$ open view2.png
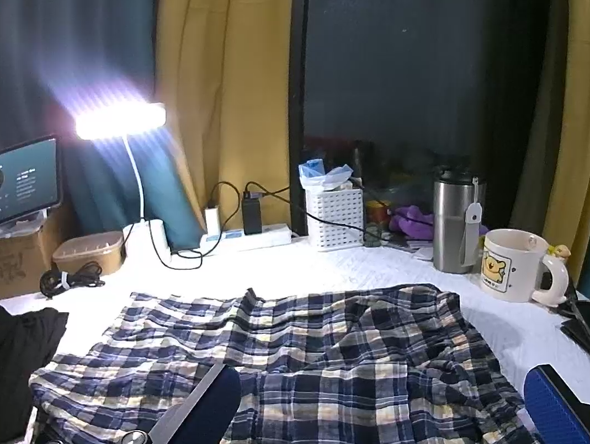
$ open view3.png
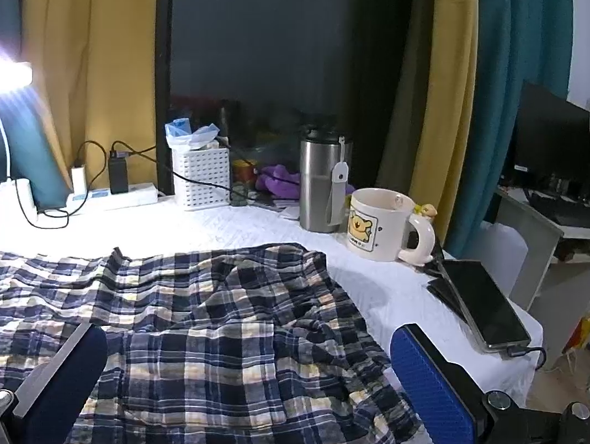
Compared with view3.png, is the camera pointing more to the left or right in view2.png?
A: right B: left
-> B
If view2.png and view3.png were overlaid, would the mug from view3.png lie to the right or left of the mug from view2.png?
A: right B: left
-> B
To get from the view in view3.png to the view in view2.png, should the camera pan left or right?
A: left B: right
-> A
